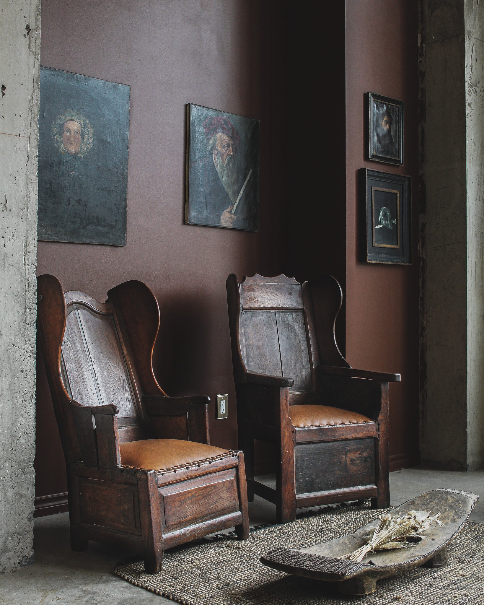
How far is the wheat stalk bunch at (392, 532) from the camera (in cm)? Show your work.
Endpoints: (339, 556), (444, 525)
Actual size ≈ 38.5 cm
Apparent size = √((444 - 339)² + (556 - 525)²) = 109 px
Focal length ≈ 600 px
Depth = focal length × actual size / apparent size = 600 × 38.5 / 109 = 211.9 cm
